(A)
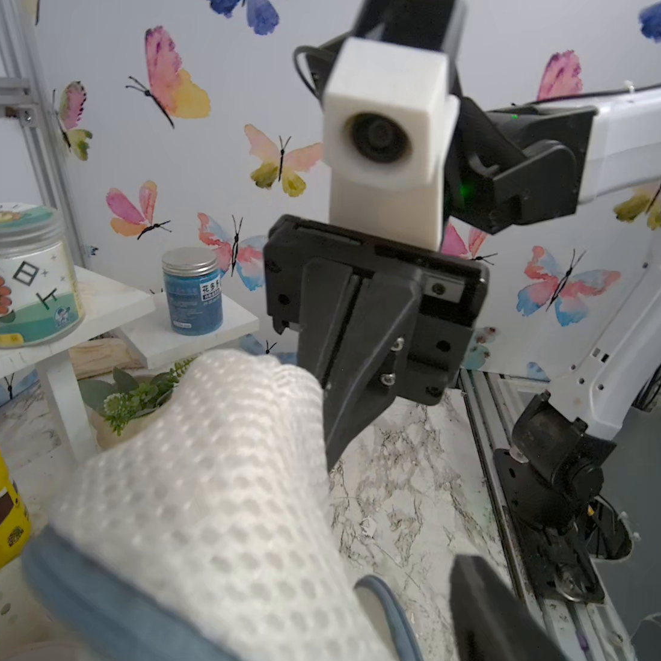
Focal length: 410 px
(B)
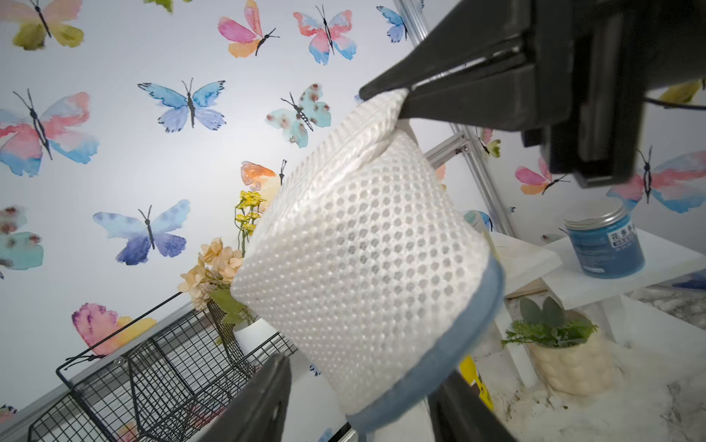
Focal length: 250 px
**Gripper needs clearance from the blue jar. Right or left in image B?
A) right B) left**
B)

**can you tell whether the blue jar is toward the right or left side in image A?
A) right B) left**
B)

